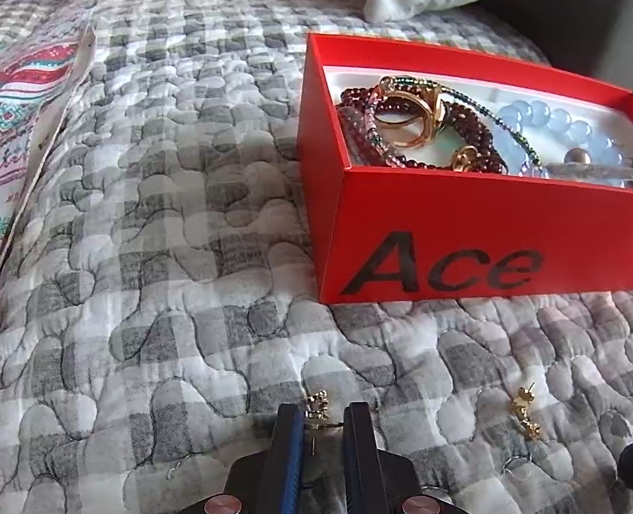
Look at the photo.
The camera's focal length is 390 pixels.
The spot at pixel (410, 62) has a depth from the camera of 186 mm.
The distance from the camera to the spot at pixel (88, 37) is 323 mm.
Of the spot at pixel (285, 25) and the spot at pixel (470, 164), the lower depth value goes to the spot at pixel (470, 164).
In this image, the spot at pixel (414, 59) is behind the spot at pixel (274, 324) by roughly 39 mm.
